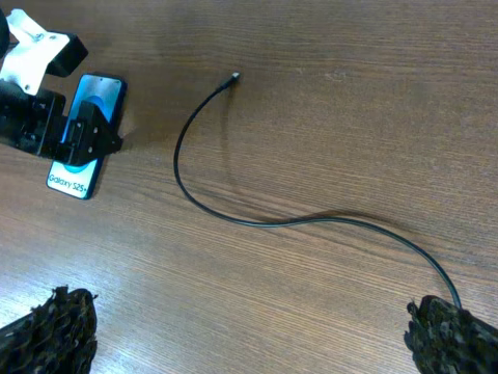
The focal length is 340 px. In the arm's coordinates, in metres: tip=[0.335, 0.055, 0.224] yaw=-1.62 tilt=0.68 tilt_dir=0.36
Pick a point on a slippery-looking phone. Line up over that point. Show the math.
Slippery-looking phone: pixel (101, 88)
Where the gripper would land: (335, 269)
Error right in the image ≈ -0.291 m
Error up in the image ≈ 0.221 m
Image right, in the arm's axes = (cos(yaw), sin(yaw)) = (cos(-1.62), sin(-1.62)) = (-0.049, -0.999)
Image up, in the arm's axes = (-sin(yaw), cos(yaw)) = (0.999, -0.049)
Move = error right × image right + error up × image up = -0.291 × (-0.049, -0.999) + 0.221 × (0.999, -0.049) = (0.235, 0.280) m
Goal = tip + move = (0.335, 0.055) + (0.235, 0.280) = (0.570, 0.335) m
Length of the move = √(0.235² + 0.280²) = 0.366 m
Lined up before moving (within 0.02 m)? 0.366 ≥ 0.02, so no
